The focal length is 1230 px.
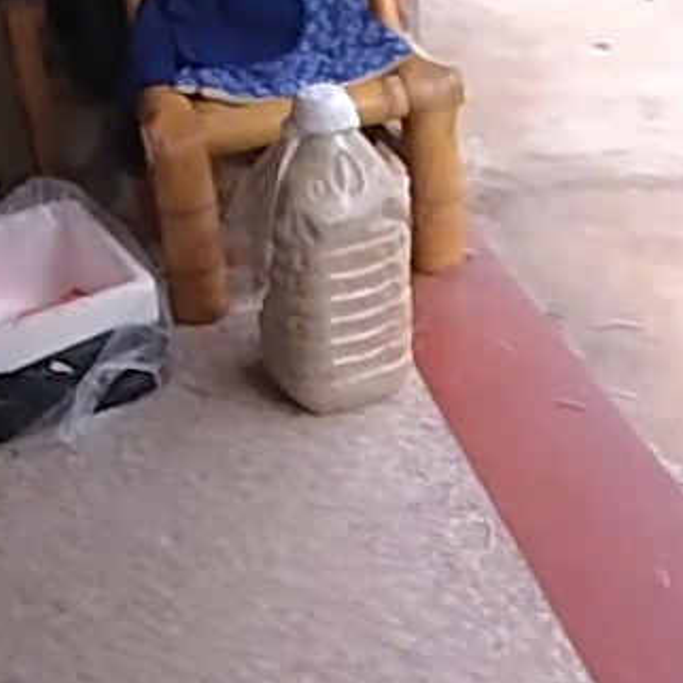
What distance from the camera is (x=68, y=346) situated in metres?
1.554

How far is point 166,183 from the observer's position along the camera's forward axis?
163.7 cm

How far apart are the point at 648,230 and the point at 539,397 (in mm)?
559

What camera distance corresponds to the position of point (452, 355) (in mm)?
1651

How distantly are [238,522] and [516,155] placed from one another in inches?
42.47

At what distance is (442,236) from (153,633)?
0.781m

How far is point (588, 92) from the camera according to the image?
8.543ft

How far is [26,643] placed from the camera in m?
1.261

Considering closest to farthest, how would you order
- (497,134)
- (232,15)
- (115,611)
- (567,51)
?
(115,611), (232,15), (497,134), (567,51)

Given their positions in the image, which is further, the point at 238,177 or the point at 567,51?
the point at 567,51

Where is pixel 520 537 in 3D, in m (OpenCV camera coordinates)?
(0.195, 0.213, 1.341)

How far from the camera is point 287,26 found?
1.908 m

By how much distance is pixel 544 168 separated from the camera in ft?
7.199

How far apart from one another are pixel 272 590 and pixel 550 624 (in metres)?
0.294

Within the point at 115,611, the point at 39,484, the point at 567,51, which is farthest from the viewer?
the point at 567,51

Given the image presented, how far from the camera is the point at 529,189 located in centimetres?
209.4

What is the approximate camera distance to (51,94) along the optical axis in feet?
6.311

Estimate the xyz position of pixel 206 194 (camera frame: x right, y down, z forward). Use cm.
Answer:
(-18.1, -19.8, 164.9)

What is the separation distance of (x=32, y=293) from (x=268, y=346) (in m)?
0.413

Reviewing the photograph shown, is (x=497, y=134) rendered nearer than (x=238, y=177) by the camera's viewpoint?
No

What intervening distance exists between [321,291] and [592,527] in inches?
16.52

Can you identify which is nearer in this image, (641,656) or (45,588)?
(641,656)

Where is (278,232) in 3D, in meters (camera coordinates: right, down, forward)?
(-0.074, -0.129, 1.453)
